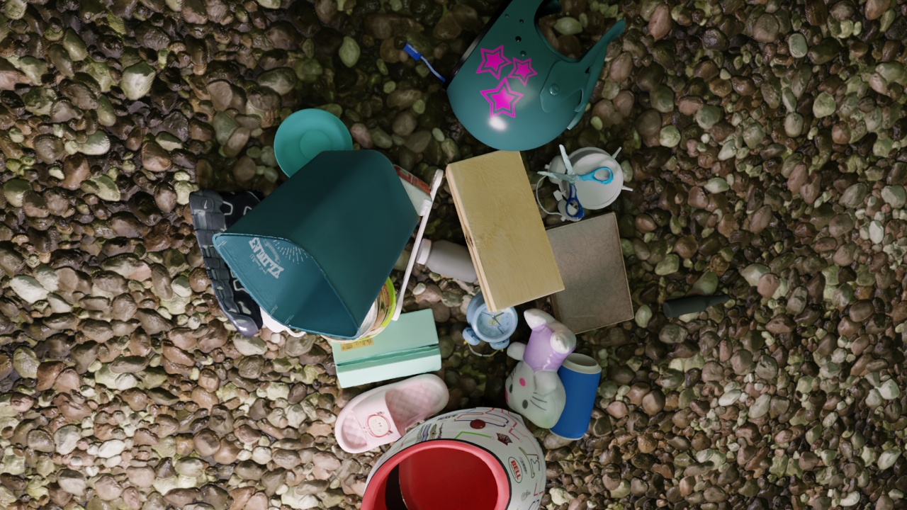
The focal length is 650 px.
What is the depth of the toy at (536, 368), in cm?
115.7
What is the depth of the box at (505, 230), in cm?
106.3
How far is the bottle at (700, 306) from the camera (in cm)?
122.5
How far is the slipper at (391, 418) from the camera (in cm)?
118.3
